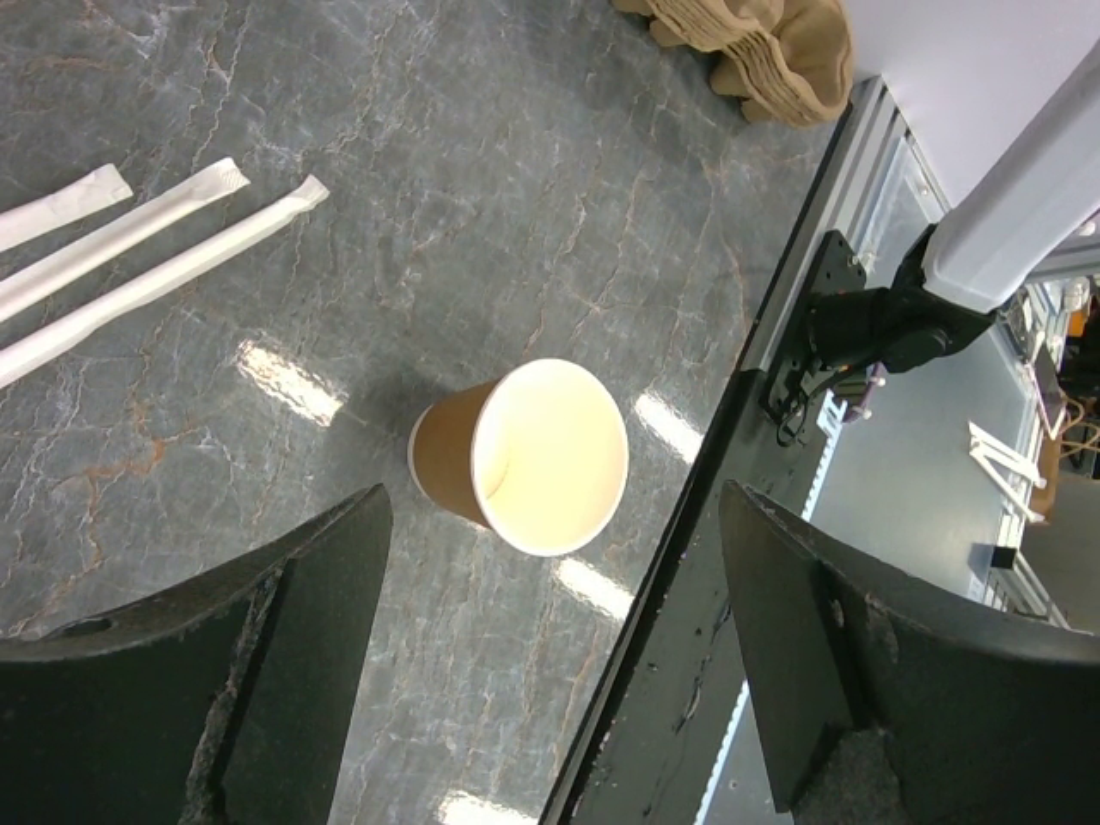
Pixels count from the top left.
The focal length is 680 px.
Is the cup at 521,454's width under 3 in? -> no
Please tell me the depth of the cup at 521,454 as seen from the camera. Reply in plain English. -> The z-distance from the camera to the cup at 521,454 is 38.3 cm.
